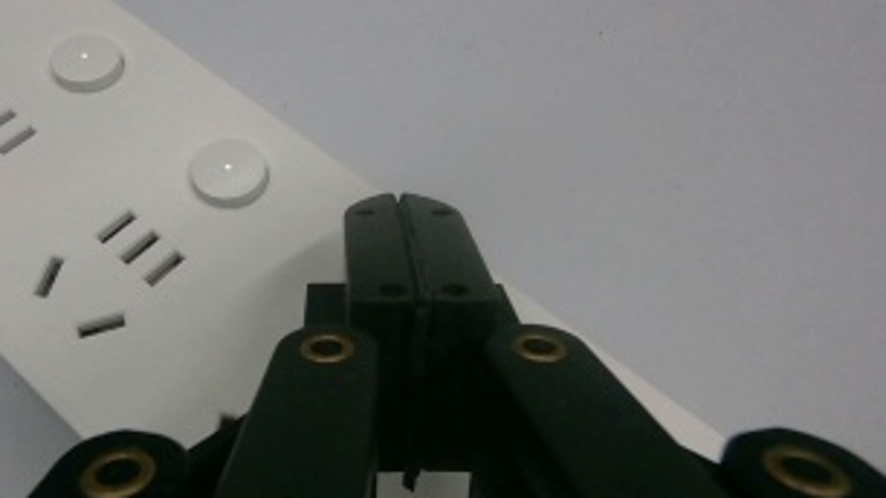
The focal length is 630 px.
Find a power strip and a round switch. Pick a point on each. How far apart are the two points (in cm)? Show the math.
Power strip: pixel (111, 209), depth ≈ 11.3 cm
Round switch: pixel (227, 163), depth ≈ 11.8 cm
Offset across the image ≈ 2.2 cm
Depth offset = 11.8 − 11.3 = 0.5 cm
Straight-line distance = √(offset across the image² + depth offset²) = √(2.2² + 0.5²) = 2.3 cm
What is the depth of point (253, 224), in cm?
11.3
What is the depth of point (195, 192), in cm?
11.6
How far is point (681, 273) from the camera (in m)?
0.15
